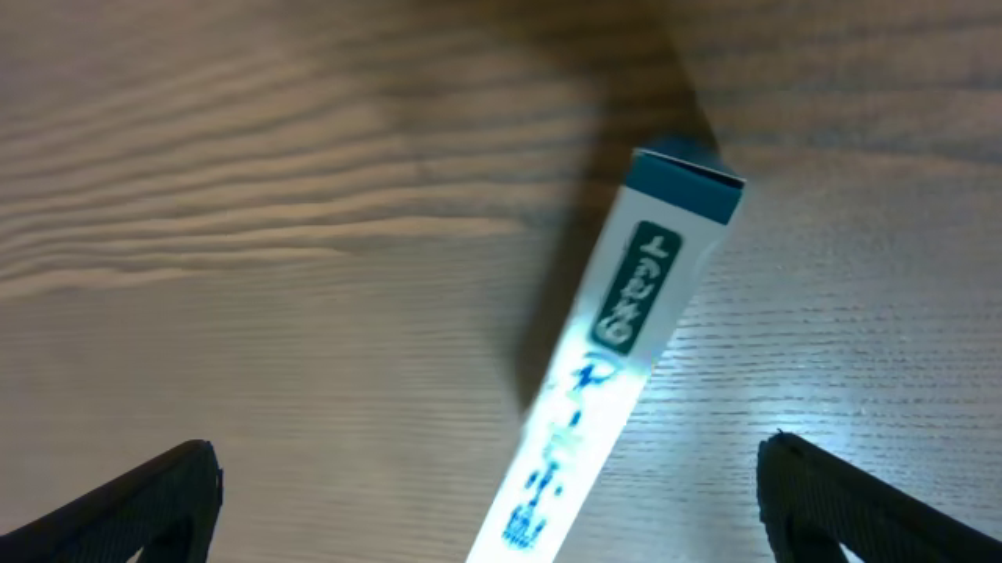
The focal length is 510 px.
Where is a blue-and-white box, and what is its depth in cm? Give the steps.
Pixel: (627, 360)
Endpoints: (556, 350), (644, 387)
Size in the image = √((644 − 556)² + (387 − 350)²) = 95 px
Real size ≈ 2.0 cm
Depth = focal length × real size ÷ size in the image = 510 × 2.0 ÷ 95 = 10.7 cm
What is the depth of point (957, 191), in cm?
14.5
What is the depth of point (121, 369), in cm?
27.0
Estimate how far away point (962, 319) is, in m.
0.156
